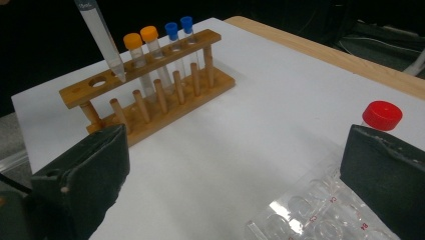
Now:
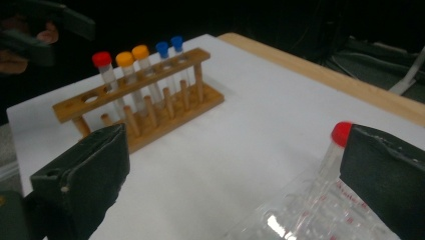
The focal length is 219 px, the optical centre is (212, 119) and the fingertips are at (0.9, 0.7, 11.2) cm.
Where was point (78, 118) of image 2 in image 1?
[86, 103]
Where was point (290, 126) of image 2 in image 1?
[306, 111]
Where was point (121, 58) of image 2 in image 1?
[129, 39]
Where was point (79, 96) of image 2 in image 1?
[87, 80]
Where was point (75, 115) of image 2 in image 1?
[83, 100]
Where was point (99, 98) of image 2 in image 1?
[107, 82]
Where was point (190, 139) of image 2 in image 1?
[202, 125]
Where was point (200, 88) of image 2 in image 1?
[211, 72]
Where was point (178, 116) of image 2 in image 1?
[189, 101]
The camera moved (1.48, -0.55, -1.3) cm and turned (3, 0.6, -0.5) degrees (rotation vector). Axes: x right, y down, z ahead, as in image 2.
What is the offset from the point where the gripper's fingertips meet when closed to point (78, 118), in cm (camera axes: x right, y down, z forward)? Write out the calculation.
Match in image 1: (86, 103)
Lens distortion: small
Corrected for the turn = (86, 103) rotated by (-3, -0.6, 0.5) degrees = (83, 113)
Shift in x = 83 - 78 = 5 px, too small to triangulate
Depth ≈ 28.6 cm
Right of the camera = (x - centre x) * depth / focal length = (78 - 212) * 28.6 / 219 = -17.5 cm
Down from the camera = (y - centre y) * depth / focal length = (118 - 119) * 28.6 / 219 = -0.1 cm
Offset = (right, down, depth) - fingertips = (-17.5, -0.1, 28.6) - (0.9, 0.7, 11.2) = (-18.4, -0.8, 17.4) cm
Between the fingers? no
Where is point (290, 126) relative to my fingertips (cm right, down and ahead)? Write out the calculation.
Match in image 1: (306, 111)
Lens distortion: small
Corrected for the turn = (306, 111) rotated by (-3, -0.6, 0.5) degrees = (303, 123)
Shift in x = 303 - 290 = 13 px
Pixels from centre = 303 - 212 = 91 px
Depth = (focal length * move right - pixels from centre * move ahead) / shift = (219 * 1.48 - 91 * (-1.3)) / 13 = (324.12 - (-118.3)) / 13 = 442.42 / 13 = 34.0 cm
Right of the camera = (x - centre x) * depth / focal length = (290 - 212) * 34.0 / 219 = 12.1 cm
Down from the camera = (y - centre y) * depth / focal length = (126 - 119) * 34.0 / 219 = 1.1 cm
Offset = (right, down, depth) - fingertips = (12.1, 1.1, 34.0) - (0.9, 0.7, 11.2) = (11.2, 0.4, 22.8) cm
Between the fingers? no
